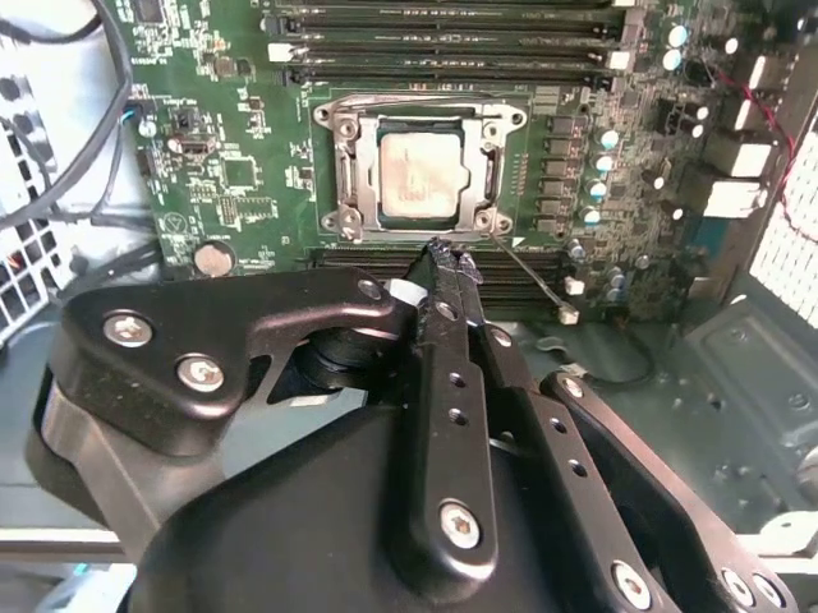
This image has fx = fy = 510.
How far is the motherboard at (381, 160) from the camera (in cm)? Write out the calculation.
True span ≈ 29.8 cm
Edges: (138, 160), (766, 160)
Span in the image = 766 - 138 = 628 px
Distance from the camera = focal length * true span / span in the image = 510 * 29.8 / 628 = 24.2 cm
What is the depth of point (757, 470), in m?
0.200
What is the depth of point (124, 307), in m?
0.073
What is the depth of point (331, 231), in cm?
27.8
